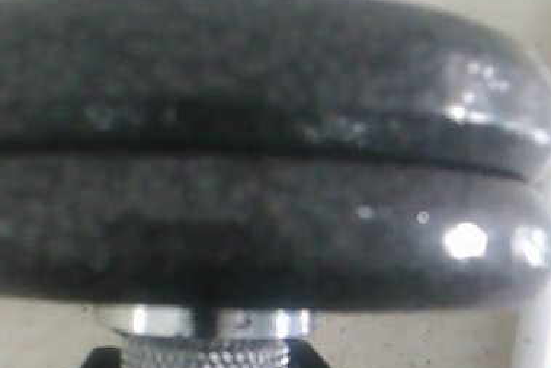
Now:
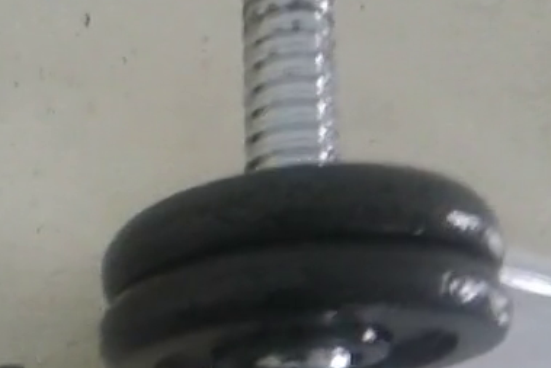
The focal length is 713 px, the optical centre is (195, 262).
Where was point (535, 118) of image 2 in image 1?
out of view
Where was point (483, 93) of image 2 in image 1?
out of view
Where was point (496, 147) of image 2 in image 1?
out of view
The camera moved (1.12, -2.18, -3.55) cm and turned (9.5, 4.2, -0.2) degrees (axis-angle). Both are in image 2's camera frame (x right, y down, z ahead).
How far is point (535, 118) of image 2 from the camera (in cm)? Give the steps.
In image 1: out of view, so can't triangulate
Estimated depth ≈ 25.5 cm
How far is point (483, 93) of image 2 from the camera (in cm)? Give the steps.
In image 1: out of view, so can't triangulate
Estimated depth ≈ 25.4 cm
